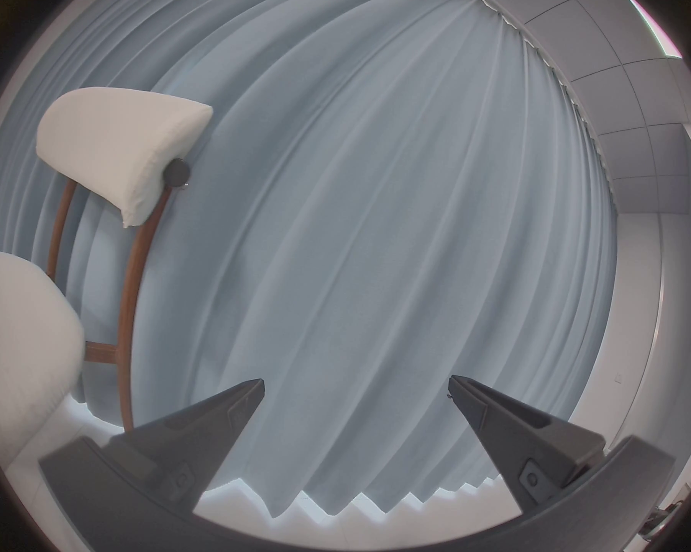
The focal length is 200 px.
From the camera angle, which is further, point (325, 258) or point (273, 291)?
point (325, 258)

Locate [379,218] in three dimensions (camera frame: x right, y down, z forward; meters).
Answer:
(0.063, -0.108, 0.363)

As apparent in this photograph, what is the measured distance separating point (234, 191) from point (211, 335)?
0.877 ft

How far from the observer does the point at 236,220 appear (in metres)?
0.320

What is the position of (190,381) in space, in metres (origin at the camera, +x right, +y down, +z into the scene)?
(-0.359, 0.237, 0.351)

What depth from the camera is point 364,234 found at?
36.9 cm

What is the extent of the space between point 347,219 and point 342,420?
1.188ft

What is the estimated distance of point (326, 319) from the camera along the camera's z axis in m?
0.371

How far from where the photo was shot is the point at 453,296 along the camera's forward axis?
382mm

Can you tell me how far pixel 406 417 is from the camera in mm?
359

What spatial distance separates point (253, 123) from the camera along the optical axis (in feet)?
0.771

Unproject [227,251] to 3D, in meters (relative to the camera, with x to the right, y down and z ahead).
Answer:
(-0.223, -0.047, 0.345)

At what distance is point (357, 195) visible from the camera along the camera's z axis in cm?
35.1

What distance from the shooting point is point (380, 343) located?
1.022 feet

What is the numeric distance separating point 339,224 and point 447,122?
1.153ft

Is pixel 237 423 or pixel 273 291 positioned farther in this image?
pixel 273 291

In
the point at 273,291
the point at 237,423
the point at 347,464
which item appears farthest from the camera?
the point at 347,464

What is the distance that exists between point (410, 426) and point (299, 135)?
0.642m

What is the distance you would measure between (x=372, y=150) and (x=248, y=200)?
23.7 centimetres

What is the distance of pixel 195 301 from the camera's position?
319 millimetres

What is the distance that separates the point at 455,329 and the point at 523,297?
26.7 cm

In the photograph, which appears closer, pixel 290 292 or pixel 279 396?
pixel 290 292

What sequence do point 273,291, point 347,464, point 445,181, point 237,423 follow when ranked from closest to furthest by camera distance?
point 237,423 → point 273,291 → point 445,181 → point 347,464
